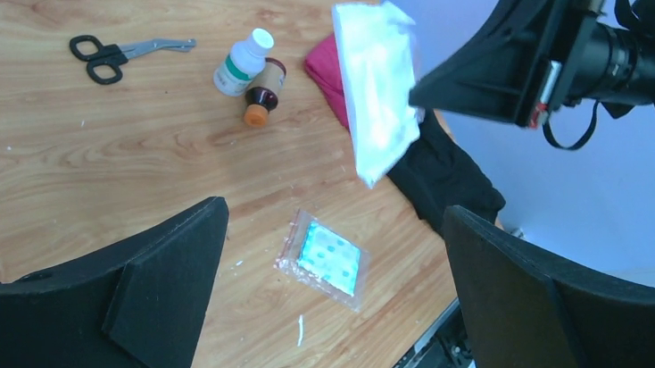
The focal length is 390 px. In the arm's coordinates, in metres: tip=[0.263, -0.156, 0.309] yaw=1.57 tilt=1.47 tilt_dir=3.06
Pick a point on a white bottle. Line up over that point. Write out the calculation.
White bottle: at (242, 64)
Spot straight below the gripper: (144, 316)
Offset right in the picture ≈ 0.022 m
Offset up in the picture ≈ 0.283 m
Picture right, in the arm's axes = (cos(yaw), sin(yaw)) = (cos(1.57), sin(1.57)) = (0.001, 1.000)
Picture up, in the arm's axes = (-sin(yaw), cos(yaw)) = (-1.000, 0.001)
Move = offset right · picture right + offset up · picture up = 0.022 · (0.001, 1.000) + 0.283 · (-1.000, 0.001) = (-0.283, 0.022) m
New position = tip + move = (0.263, -0.156) + (-0.283, 0.022) = (-0.020, -0.134) m
Length of the move = √((-0.283)² + 0.022²) = 0.284 m
Already lined up (within 0.02 m)? 0.284 ≥ 0.02, so no
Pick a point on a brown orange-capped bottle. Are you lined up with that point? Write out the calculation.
Brown orange-capped bottle: at (261, 93)
Spot straight below the gripper: (144, 316)
Offset right in the picture ≈ 0.062 m
Offset up in the picture ≈ 0.276 m
Picture right, in the arm's axes = (cos(yaw), sin(yaw)) = (cos(1.57), sin(1.57)) = (0.001, 1.000)
Picture up, in the arm's axes = (-sin(yaw), cos(yaw)) = (-1.000, 0.001)
Move = offset right · picture right + offset up · picture up = 0.062 · (0.001, 1.000) + 0.276 · (-1.000, 0.001) = (-0.276, 0.062) m
New position = tip + move = (0.263, -0.156) + (-0.276, 0.062) = (-0.013, -0.094) m
Length of the move = √((-0.276)² + 0.062²) = 0.283 m
Lined up (within 0.02 m)? 0.283 ≥ 0.02, so no
